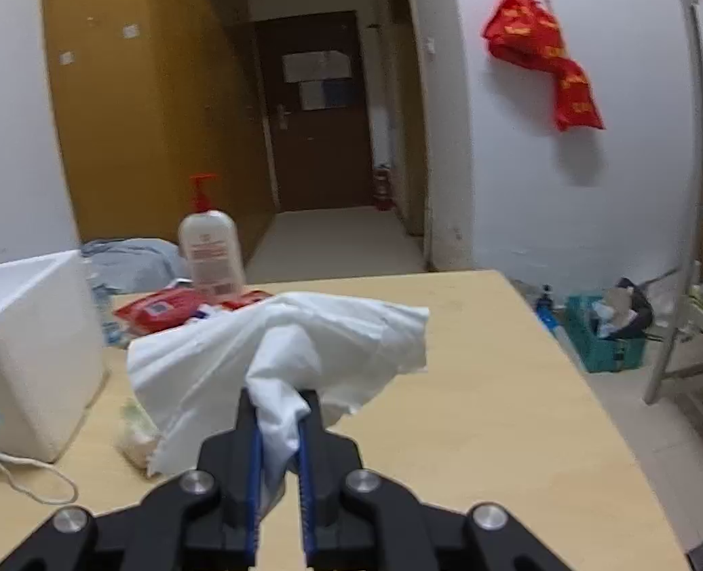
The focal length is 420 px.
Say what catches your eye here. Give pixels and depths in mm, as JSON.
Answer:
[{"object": "counter", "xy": [480, 376], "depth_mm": 420}, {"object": "white cloth", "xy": [277, 356], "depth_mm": 120}]

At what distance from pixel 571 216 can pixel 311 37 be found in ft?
10.43

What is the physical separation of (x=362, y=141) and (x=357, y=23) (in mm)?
1241

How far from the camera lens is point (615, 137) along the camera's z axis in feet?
4.98

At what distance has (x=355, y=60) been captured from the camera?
3.71 meters

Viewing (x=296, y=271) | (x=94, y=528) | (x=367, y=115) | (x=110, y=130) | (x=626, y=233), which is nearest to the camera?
(x=94, y=528)

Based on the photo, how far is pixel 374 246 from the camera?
3.13 m

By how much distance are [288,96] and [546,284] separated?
3.16m

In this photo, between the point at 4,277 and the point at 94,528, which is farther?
the point at 4,277

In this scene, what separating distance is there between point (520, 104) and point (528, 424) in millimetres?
1511

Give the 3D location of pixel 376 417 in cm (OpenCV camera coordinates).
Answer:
(2.5, 12.2, 37.3)

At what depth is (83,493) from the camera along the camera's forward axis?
271 millimetres

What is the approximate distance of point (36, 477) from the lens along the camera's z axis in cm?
27.6

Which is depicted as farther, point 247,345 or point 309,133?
point 309,133

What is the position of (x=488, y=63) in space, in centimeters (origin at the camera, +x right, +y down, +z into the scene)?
(57.6, -86.1, 141.5)

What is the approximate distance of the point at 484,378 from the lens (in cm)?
41.7

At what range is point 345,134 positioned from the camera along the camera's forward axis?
4004mm

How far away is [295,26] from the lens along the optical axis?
3.55 metres
